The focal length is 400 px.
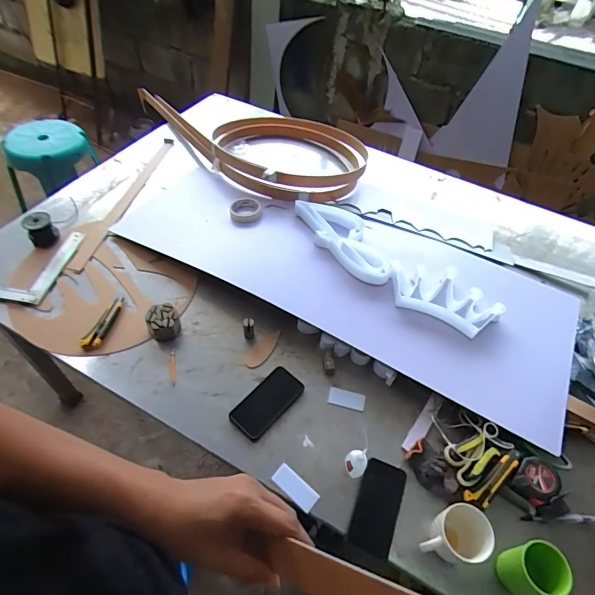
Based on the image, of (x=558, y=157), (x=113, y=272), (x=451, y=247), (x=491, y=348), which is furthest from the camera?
(x=558, y=157)

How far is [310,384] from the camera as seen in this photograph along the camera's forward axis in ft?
2.93

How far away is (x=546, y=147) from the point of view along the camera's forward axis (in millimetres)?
1819

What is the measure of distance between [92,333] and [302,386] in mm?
485

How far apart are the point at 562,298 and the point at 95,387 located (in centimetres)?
162.5

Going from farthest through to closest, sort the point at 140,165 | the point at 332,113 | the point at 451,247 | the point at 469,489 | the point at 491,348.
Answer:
1. the point at 332,113
2. the point at 140,165
3. the point at 451,247
4. the point at 491,348
5. the point at 469,489

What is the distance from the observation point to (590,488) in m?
0.81

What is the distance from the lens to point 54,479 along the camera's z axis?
366mm

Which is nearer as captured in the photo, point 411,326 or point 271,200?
point 411,326

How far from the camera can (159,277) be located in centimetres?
103.4

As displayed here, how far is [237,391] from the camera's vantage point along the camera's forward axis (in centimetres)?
87.3

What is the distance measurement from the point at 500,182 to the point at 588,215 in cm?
42.7

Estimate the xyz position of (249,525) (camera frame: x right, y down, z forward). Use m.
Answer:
(-0.042, 0.201, 0.351)

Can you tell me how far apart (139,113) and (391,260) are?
222.0 cm

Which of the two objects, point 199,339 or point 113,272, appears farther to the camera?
point 113,272

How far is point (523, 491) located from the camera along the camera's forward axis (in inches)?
30.12

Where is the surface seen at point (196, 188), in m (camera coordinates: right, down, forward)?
(-0.312, -0.338, 1.236)

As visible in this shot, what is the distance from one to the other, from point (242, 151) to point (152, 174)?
336 mm

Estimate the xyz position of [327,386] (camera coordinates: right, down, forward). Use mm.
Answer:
(67, 198, 891)

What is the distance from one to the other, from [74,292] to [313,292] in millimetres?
594

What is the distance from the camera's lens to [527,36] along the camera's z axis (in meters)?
1.58

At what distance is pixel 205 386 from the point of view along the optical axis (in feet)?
2.85

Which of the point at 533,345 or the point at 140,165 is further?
the point at 140,165
